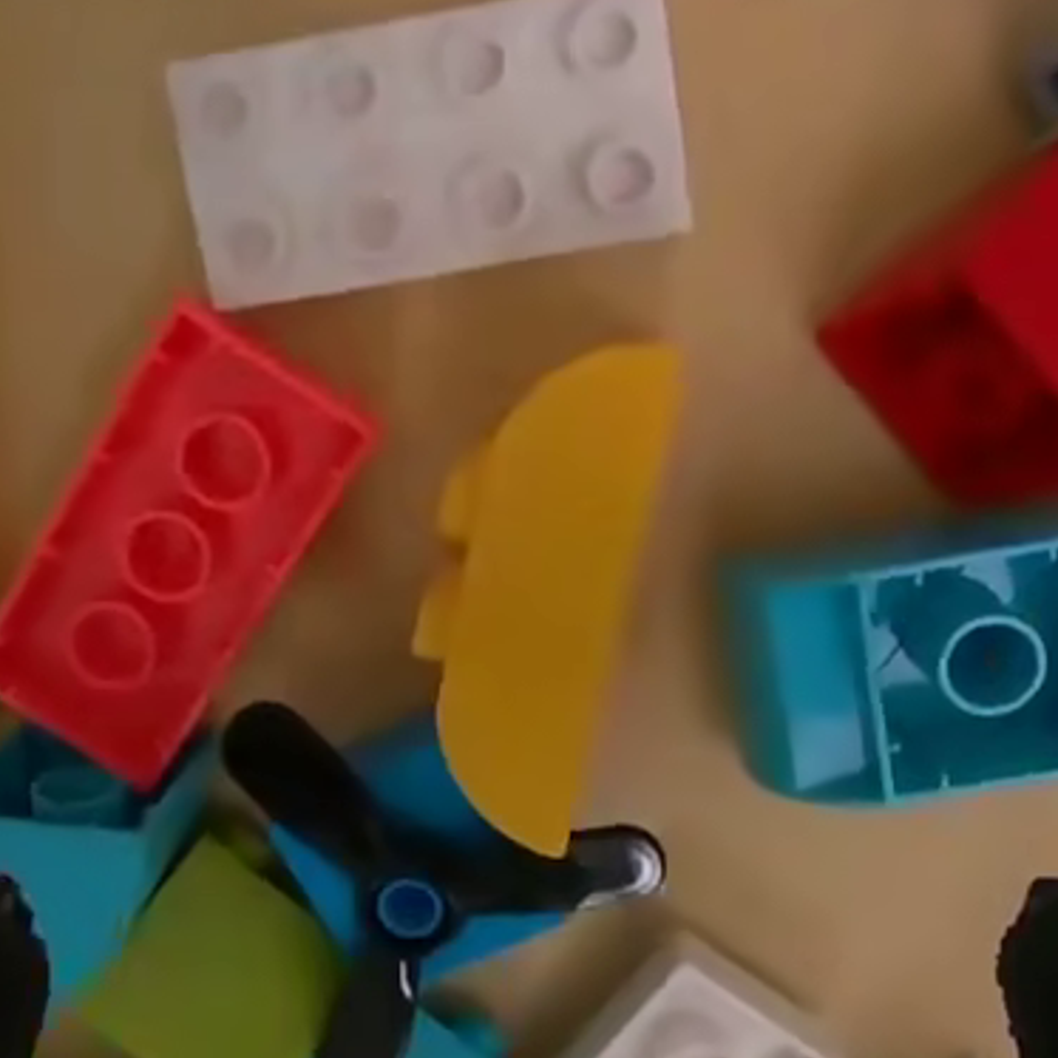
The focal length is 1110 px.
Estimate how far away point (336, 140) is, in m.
0.147
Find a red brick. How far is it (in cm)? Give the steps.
Position in the image: (165, 546)
Endpoints: (71, 483), (267, 608)
Size in the image = sqrt((267 - 71)^2 + (608 - 483)^2) = 232 px
Real size ≈ 3.3 cm
Depth = focal length * real size / size in the image = 1110 * 3.3 / 232 = 15.8 cm
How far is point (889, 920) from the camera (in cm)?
17.4
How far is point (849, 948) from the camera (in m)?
0.176
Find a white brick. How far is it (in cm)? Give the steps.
Position in the image: (432, 134)
Endpoints: (188, 192), (676, 101)
Size in the image = sqrt((676 - 188)^2 + (192 - 101)^2) = 496 px
Real size ≈ 6.6 cm
Depth = focal length * real size / size in the image = 1110 * 6.6 / 496 = 14.8 cm
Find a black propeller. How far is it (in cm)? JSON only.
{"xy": [404, 914], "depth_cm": 15.2}
